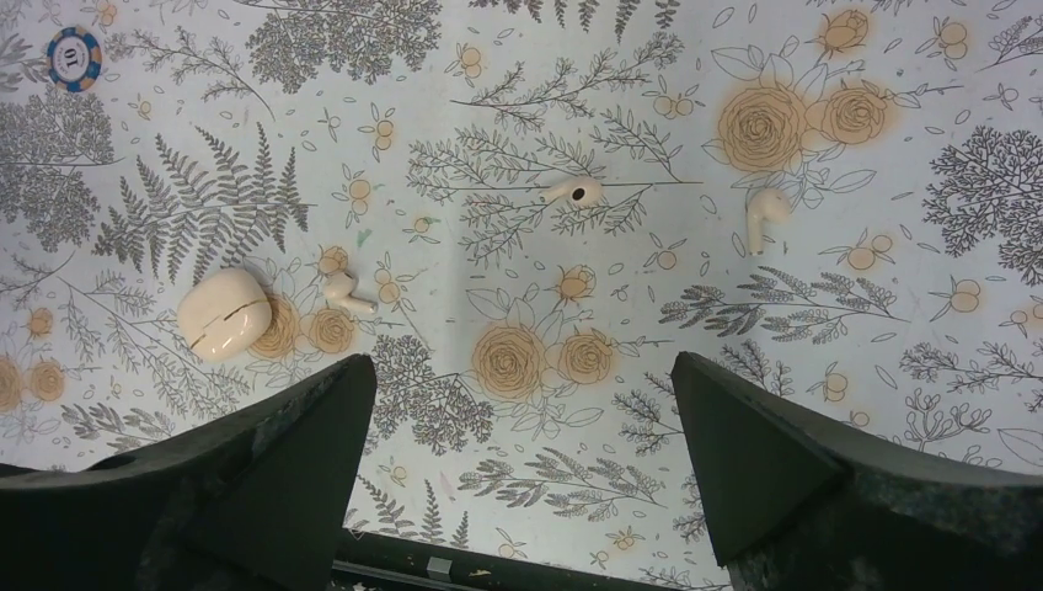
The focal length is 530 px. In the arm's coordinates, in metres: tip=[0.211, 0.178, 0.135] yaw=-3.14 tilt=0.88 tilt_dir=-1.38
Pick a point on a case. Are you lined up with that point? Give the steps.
Case: pixel (224, 313)
Where the gripper would land if it went straight down: (582, 332)
Offset right in the image ≈ -0.198 m
Offset up in the image ≈ 0.009 m
Image right, in the arm's axes = (cos(yaw), sin(yaw)) = (cos(-3.14), sin(-3.14)) = (-1.000, -0.002)
Image up, in the arm's axes = (-sin(yaw), cos(yaw)) = (0.002, -1.000)
Move = offset right × image right + offset up × image up = -0.198 × (-1.000, -0.002) + 0.009 × (0.002, -1.000) = (0.198, -0.009) m
Goal = tip + move = (0.211, 0.178) + (0.198, -0.009) = (0.409, 0.169) m
Distance to move = √(0.198² + (-0.009)²) = 0.198 m
Lined up (within 0.02 m)? 0.198 ≥ 0.02, so no
